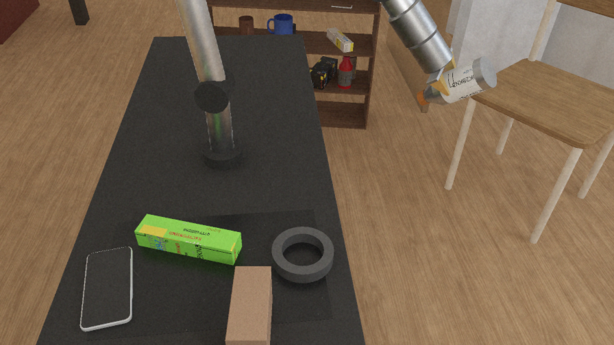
(1) Pixel (474, 294) is how far from the camera? (in cm)
Solution: 153.1 centimetres
(2) The phone @ (107, 289) is how far from the camera? (in cm)
Solution: 78.1 centimetres
(3) The bottle @ (462, 83) is how far from the camera? (in cm)
Solution: 85.9 centimetres
(4) The box @ (189, 239) is how far from the camera? (in cm)
Solution: 82.9 centimetres
(5) Pixel (222, 306) is how far from the camera? (in cm)
Solution: 77.0 centimetres
(6) Pixel (130, 82) is how far from the camera? (in cm)
Solution: 255.7 centimetres
